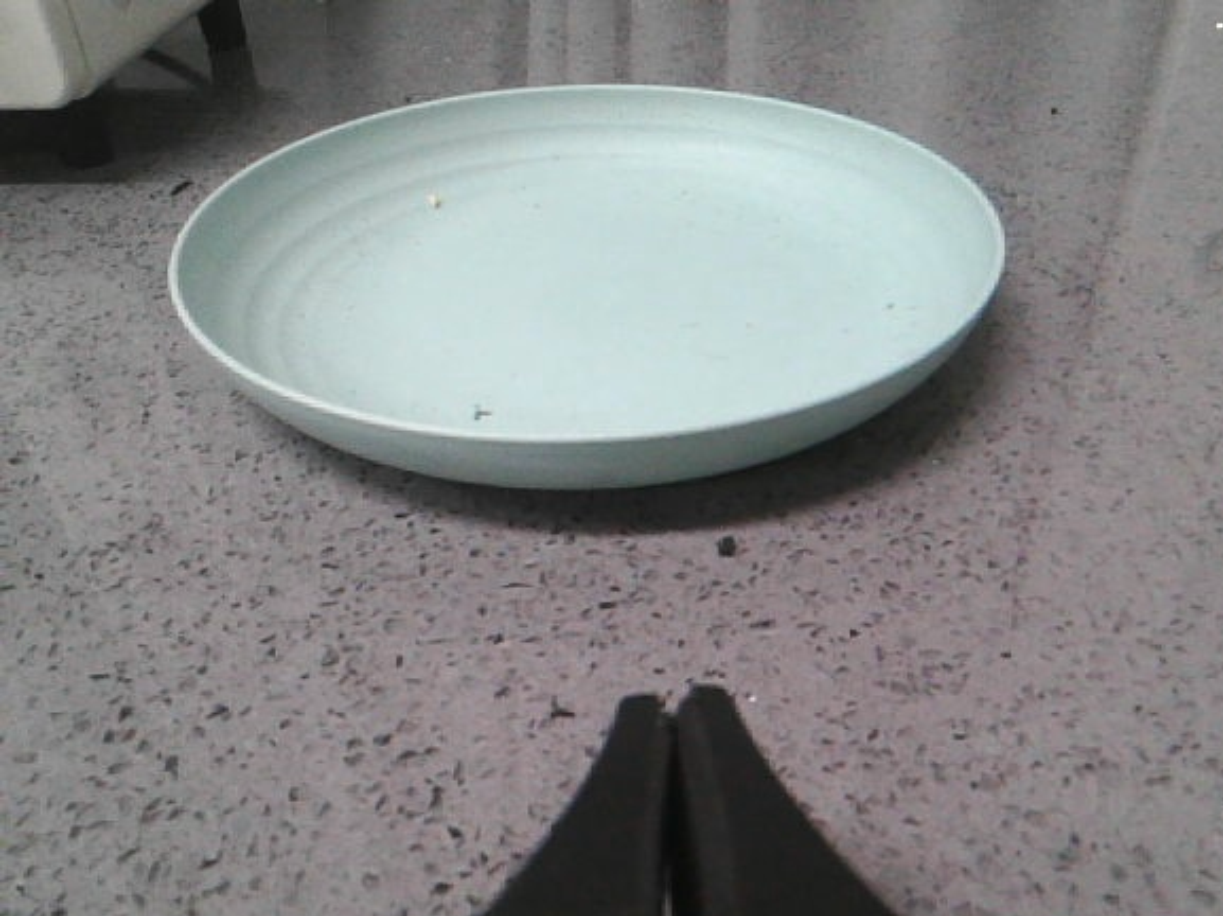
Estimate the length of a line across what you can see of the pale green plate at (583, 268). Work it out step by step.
Actual size ≈ 18.2 cm
Opposite edges: (168, 287), (997, 287)
Size in the image = 997 - 168 = 829 px
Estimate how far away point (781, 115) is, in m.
0.329
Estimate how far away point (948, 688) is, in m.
0.175
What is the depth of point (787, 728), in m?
0.168
